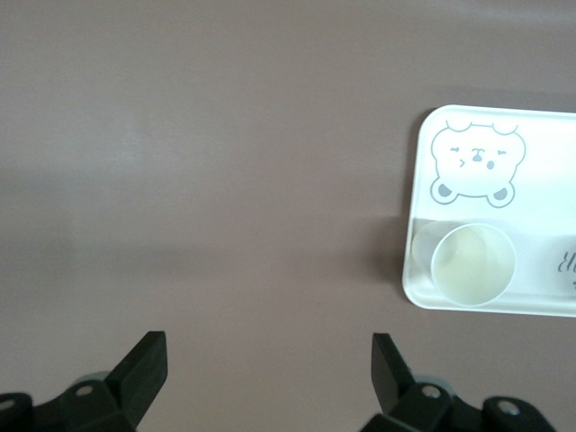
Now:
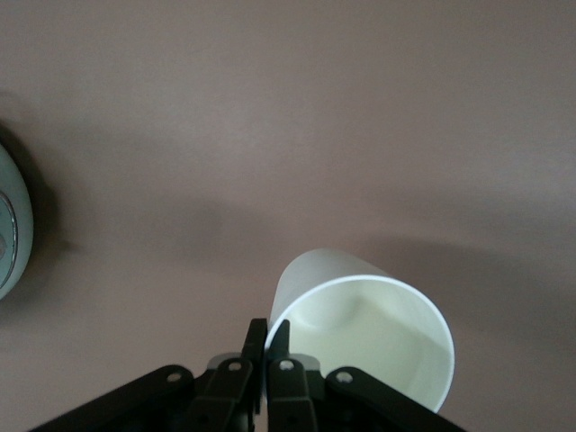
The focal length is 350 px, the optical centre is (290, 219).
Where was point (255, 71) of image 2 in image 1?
[77, 106]
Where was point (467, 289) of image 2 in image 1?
[300, 271]
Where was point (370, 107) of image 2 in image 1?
[185, 126]
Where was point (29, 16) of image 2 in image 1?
out of view
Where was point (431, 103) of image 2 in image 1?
[236, 115]
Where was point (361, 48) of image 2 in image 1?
[167, 75]
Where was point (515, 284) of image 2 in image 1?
[338, 259]
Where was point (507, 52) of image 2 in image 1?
[288, 66]
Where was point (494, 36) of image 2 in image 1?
[275, 54]
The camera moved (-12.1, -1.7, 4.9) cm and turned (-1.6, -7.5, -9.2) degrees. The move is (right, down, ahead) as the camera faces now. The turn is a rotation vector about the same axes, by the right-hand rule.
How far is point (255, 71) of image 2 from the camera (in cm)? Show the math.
Same point in image 1: (77, 106)
Lens distortion: small
With the camera's turn undone = (77, 106) rotated by (1.6, 7.5, 9.2) degrees = (153, 75)
Disparity in x = 153 - 255 = -102 px
Pixels from centre = 153 - 290 = -137 px
Depth = (focal length * move right - pixels from centre * move ahead) / disparity = (350 * (-12.1) - (-137) * 4.9) / (-102) = (-4235 - (-671.3)) / (-102) = -3563.7 / (-102) = 34.9 cm
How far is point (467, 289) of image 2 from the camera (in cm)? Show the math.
Same point in image 1: (300, 271)
Lens distortion: small
With the camera's turn undone = (300, 271) rotated by (1.6, 7.5, 9.2) degrees = (338, 266)
Disparity in x = 338 - 467 = -129 px
Pixels from centre = 338 - 290 = 48 px
Depth = (focal length * move right - pixels from centre * move ahead) / disparity = (350 * (-12.1) - 48 * 4.9) / (-129) = (-4235 - 235.2) / (-129) = -4470.2 / (-129) = 34.7 cm
